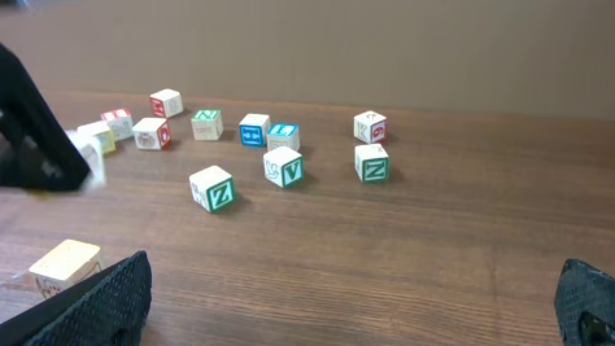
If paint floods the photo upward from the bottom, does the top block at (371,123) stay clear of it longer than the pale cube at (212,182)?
Yes
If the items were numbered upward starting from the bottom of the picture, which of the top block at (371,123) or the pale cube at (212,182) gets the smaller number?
The pale cube
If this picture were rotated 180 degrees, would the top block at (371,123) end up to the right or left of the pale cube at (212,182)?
Left
